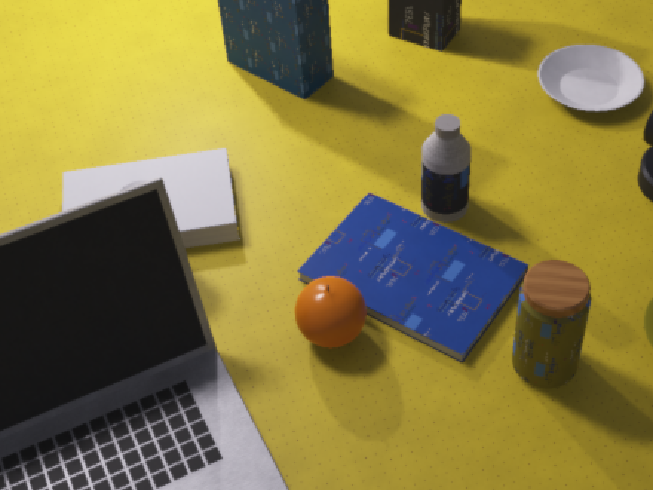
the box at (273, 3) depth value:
1.40 m
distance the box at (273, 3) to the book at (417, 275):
0.43 m
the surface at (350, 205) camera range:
1.36 m
